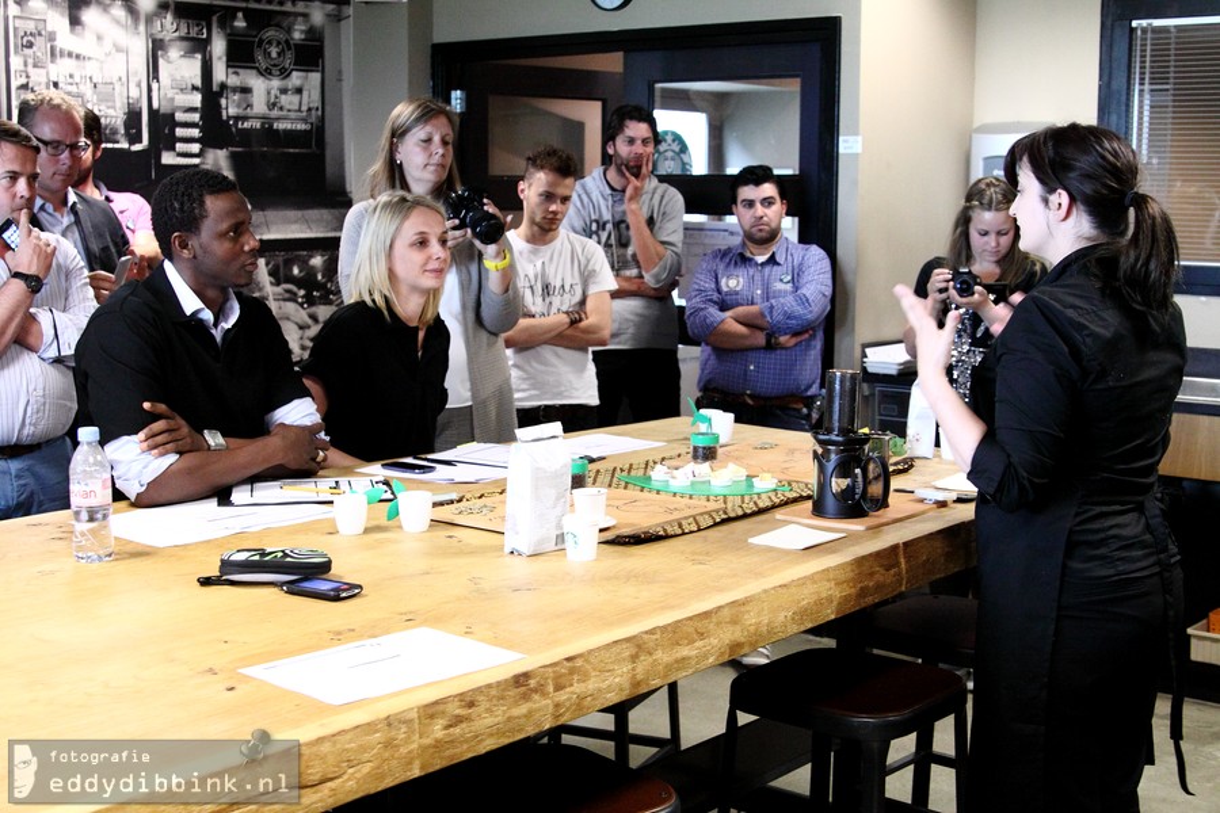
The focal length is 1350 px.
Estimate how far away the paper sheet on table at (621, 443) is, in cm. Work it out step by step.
Edge pixels: (567, 443), (664, 443)
True size ≈ 25.1 cm
Size in pixels = 664 − 567 = 97 px
Depth = focal length × true size / size in pixels = 1350 × 25.1 / 97 = 349.3 cm
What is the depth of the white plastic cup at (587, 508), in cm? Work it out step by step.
Edge pixels: (598, 487), (598, 526)
True size ≈ 6.7 cm
Size in pixels = 526 − 487 = 39 px
Depth = focal length × true size / size in pixels = 1350 × 6.7 / 39 = 231.9 cm
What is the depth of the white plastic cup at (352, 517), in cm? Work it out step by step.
Edge pixels: (350, 492), (350, 536)
True size ≈ 7.9 cm
Size in pixels = 536 − 492 = 44 px
Depth = focal length × true size / size in pixels = 1350 × 7.9 / 44 = 242.4 cm
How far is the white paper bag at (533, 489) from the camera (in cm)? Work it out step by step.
Edge pixels: (542, 424), (534, 555)
True size ≈ 22.5 cm
Size in pixels = √((542 − 534)² + (555 − 424)²) = 131 px
Depth = focal length × true size / size in pixels = 1350 × 22.5 / 131 = 231.9 cm
